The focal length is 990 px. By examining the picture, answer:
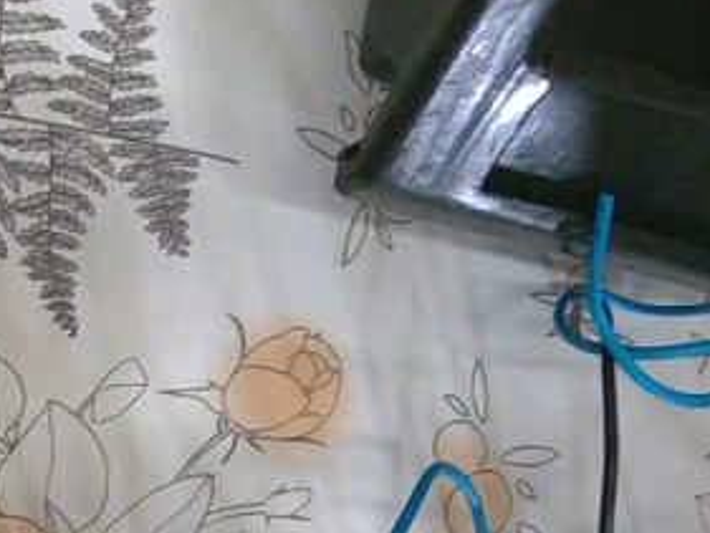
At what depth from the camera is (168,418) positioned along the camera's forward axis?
139 mm

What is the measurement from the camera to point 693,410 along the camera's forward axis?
0.594 feet

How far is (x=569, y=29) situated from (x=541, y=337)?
53 mm

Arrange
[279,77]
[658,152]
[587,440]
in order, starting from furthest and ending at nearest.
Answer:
[587,440] > [279,77] > [658,152]

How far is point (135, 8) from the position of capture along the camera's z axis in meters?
0.14

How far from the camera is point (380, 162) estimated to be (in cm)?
11.9

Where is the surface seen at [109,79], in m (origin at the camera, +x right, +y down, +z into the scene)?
(-0.035, -0.027, 0.138)

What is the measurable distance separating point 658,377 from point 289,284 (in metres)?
0.07

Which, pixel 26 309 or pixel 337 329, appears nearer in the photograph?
pixel 26 309

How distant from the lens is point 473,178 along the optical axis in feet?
0.40

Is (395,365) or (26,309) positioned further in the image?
(395,365)

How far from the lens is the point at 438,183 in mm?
122

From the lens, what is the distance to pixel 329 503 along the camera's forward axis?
0.489 ft

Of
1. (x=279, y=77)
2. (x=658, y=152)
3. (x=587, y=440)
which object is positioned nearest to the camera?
(x=658, y=152)

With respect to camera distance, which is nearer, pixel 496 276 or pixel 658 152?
pixel 658 152

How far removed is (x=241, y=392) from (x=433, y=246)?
0.04 meters

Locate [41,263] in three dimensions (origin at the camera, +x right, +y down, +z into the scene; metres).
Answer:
(-0.043, 0.000, 0.132)

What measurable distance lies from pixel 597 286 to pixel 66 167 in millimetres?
74

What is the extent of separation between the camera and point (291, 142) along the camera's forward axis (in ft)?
0.49

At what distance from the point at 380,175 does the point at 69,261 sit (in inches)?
1.81

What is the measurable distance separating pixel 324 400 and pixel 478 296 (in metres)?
0.03

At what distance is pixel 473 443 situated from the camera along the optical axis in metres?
0.16

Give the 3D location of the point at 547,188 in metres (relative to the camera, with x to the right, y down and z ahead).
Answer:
(0.024, -0.010, 0.127)
